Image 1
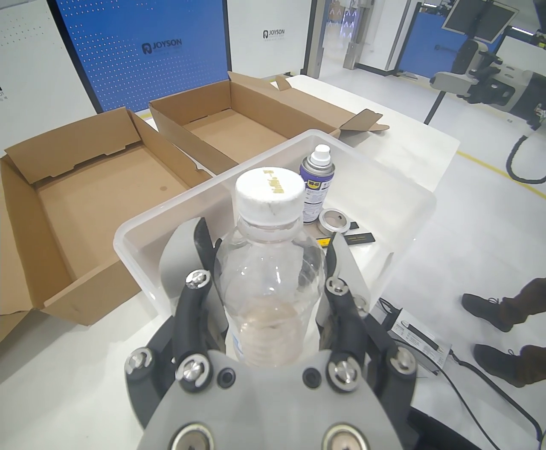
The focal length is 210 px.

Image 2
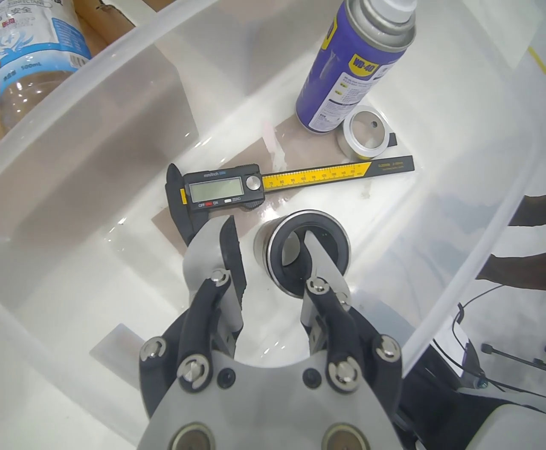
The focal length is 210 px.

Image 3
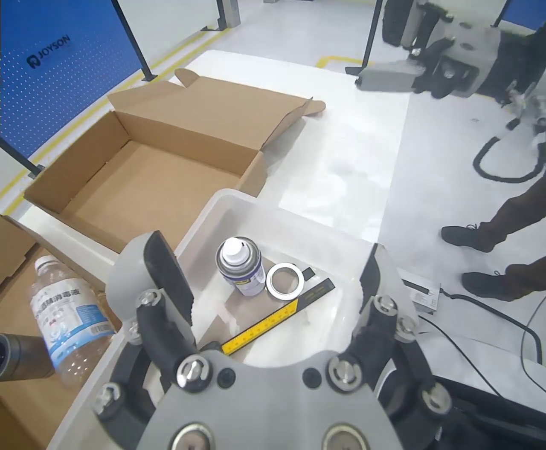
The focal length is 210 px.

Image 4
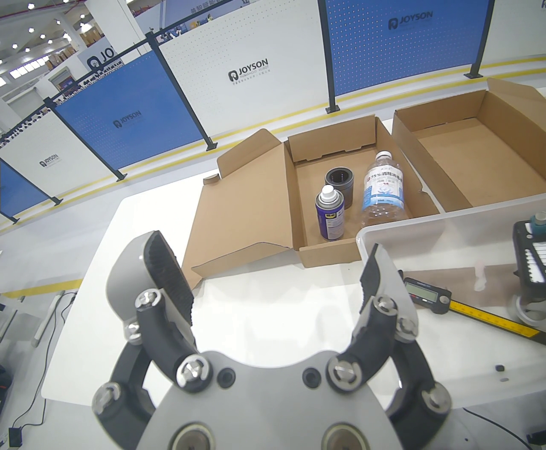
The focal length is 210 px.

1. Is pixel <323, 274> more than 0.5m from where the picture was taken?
nope
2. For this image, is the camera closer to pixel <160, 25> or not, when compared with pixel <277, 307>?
nope
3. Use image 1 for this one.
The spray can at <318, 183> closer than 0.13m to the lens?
nope
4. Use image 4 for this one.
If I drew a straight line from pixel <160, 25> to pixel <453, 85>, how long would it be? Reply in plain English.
Looks like 3.34m.
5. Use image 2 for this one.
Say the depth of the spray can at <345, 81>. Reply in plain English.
It's 0.12m away.
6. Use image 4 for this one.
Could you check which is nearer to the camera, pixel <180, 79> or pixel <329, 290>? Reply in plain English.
pixel <329, 290>
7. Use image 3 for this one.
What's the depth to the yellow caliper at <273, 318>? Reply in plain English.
The camera is 0.25m from the yellow caliper at <273, 318>.
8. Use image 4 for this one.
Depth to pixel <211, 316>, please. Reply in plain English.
I'd say 0.37m.
